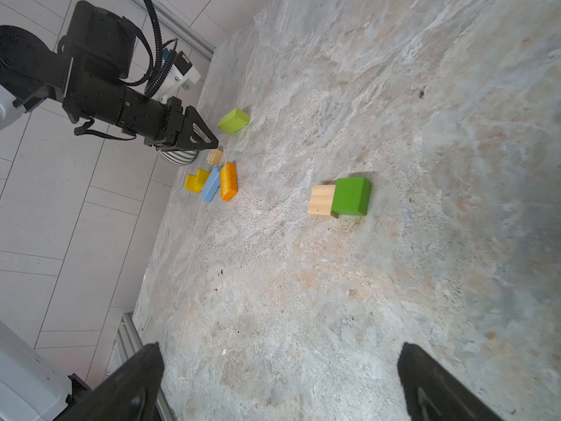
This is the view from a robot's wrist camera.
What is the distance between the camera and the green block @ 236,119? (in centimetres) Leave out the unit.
42.9
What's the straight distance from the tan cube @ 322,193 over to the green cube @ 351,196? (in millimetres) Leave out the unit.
36
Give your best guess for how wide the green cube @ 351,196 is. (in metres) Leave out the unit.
0.032
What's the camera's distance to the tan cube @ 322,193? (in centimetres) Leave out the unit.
25.4
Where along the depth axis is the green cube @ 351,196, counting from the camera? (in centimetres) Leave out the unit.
22.6
